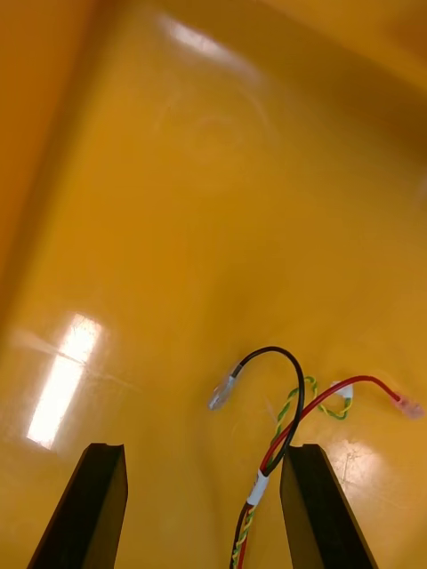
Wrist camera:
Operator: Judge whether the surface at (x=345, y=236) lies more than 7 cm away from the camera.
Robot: Yep
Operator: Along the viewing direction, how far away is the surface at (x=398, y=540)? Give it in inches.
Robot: Depth: 6.7 in.
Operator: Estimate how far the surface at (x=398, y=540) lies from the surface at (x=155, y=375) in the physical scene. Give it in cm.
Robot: ~14.5 cm
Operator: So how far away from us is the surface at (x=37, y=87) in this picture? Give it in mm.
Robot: That's 117 mm.
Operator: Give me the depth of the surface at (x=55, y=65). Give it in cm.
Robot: Roughly 11.9 cm.
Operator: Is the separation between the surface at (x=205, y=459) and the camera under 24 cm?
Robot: Yep
